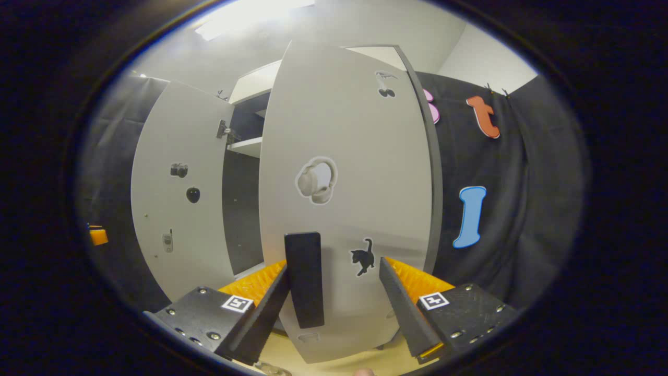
Question: what is distance of pixel [214, 202] to the camera
No need to be exact.
Answer: Approx. 347 millimeters.

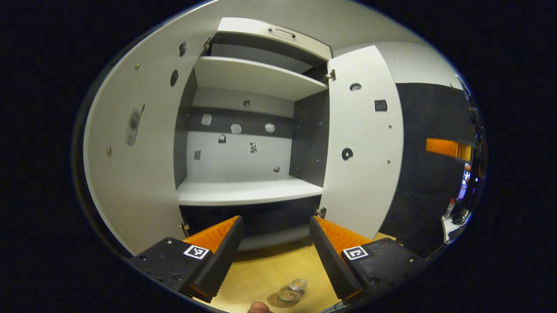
Question: what is distance of the cabinet shelves located at [243, 191] to the camera
No need to be exact.
Answer: Approx. 390 millimeters.

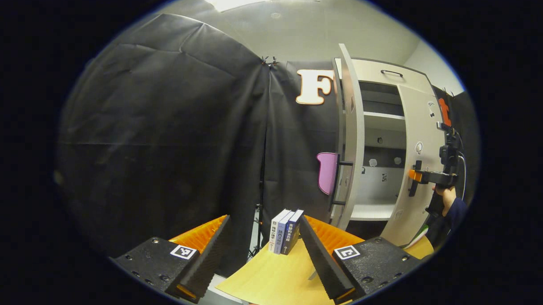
Question: what is distance of the cabinet located at [378, 180] to the camera
No need to be exact.
Answer: Approx. 587 millimeters.

